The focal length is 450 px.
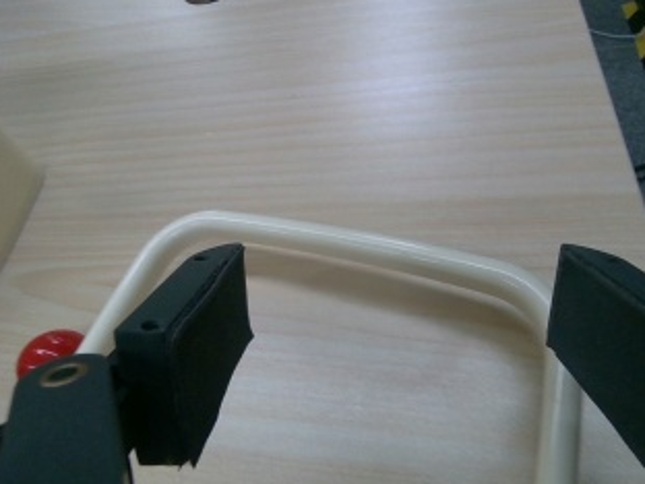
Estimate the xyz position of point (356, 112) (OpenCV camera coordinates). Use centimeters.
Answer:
(1.8, -6.7, 23.2)

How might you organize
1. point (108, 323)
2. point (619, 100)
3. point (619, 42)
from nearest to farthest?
1. point (108, 323)
2. point (619, 100)
3. point (619, 42)

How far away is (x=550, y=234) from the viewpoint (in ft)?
0.548

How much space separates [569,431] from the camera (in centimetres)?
12.2

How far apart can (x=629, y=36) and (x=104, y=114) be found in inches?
56.26

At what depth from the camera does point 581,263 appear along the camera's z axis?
0.082 metres

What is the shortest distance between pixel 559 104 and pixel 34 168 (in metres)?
0.276

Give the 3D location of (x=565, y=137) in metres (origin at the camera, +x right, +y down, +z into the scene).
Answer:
(0.108, -0.046, 0.190)

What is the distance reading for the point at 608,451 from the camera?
124 millimetres

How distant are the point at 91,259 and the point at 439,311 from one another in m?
0.163

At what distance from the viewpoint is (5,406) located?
0.614ft

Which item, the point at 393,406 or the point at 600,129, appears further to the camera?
the point at 600,129

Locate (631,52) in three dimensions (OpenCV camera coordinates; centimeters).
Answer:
(83.7, -51.3, 114.6)

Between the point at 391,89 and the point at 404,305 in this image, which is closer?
the point at 404,305

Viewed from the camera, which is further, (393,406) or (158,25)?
(158,25)

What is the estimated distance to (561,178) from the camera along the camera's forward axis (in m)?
0.179

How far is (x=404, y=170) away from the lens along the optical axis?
0.203 m

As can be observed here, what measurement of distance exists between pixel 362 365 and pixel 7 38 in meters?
0.420

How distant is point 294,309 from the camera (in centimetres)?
17.8

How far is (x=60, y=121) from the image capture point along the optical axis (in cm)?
29.7

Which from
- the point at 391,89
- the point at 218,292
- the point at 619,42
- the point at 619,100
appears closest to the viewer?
the point at 218,292

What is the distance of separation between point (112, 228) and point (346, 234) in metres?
0.124

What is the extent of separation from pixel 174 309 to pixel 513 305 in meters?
0.117
